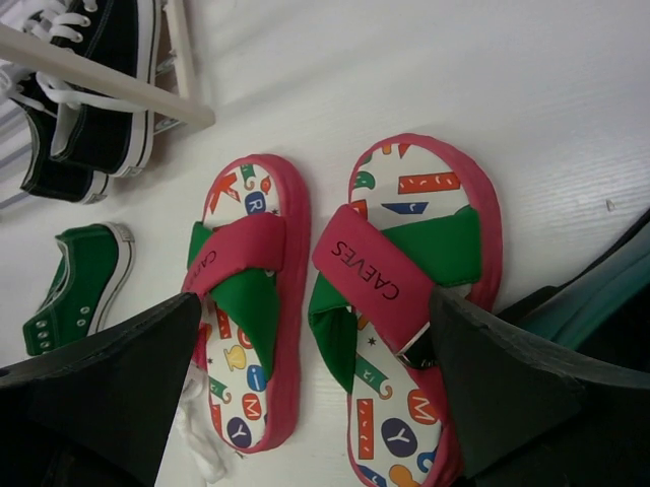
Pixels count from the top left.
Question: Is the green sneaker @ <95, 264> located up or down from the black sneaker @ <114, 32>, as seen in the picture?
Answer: Down

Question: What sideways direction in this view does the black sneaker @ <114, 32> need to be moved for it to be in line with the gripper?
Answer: Right

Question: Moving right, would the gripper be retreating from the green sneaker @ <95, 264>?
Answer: Yes

